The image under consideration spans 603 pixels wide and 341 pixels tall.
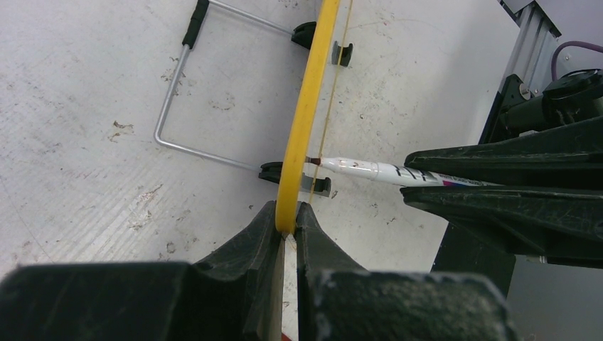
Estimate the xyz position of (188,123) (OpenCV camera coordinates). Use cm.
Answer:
(-10.0, -4.6, 27.6)

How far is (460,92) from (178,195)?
414mm

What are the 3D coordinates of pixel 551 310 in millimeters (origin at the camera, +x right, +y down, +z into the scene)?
(369, 200, 445)

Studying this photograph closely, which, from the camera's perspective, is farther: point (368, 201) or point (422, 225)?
point (422, 225)

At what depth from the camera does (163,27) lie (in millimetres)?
282

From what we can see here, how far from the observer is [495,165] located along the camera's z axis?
0.14 metres

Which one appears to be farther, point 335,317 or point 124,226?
point 124,226

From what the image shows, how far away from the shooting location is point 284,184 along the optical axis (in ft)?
0.32

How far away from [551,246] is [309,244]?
14.3 centimetres

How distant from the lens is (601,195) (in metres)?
0.12

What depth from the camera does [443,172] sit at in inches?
6.20

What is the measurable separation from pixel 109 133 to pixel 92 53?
7.0 cm

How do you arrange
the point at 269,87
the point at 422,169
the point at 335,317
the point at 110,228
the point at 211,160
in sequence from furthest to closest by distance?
the point at 269,87, the point at 211,160, the point at 110,228, the point at 422,169, the point at 335,317

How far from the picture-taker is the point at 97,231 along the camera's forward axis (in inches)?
9.16

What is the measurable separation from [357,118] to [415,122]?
9.3 cm

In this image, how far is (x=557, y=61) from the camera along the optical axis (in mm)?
604

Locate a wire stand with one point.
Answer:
(168, 100)

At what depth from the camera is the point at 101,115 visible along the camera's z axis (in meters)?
0.25
